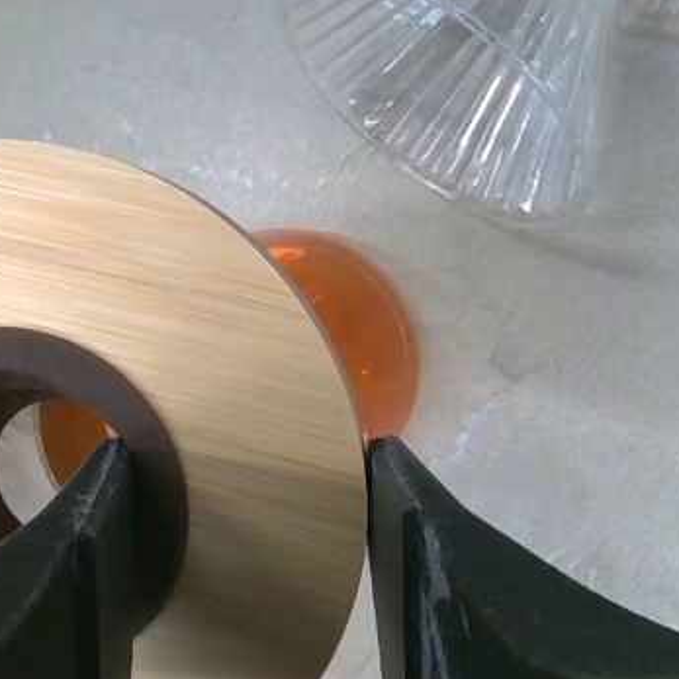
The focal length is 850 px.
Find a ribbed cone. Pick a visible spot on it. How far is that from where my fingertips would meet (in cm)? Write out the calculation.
Where the fingertips would meet: at (241, 584), depth ≈ 14.8 cm
Ribbed cone: at (447, 40), depth ≈ 25.7 cm
Forward = object depth - fingertip depth = 25.7 - 14.8 = 10.9 cm
Right of the fingertips ≈ 6.1 cm
Down from the fingertips ≈ -14.6 cm
Distance = √(forward² + right² + down²) = √(10.9² + 6.1² + (-14.6)²) = 19.2 cm
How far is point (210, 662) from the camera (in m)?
0.144
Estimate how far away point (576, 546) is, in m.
0.275
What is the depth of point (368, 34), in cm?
26.4
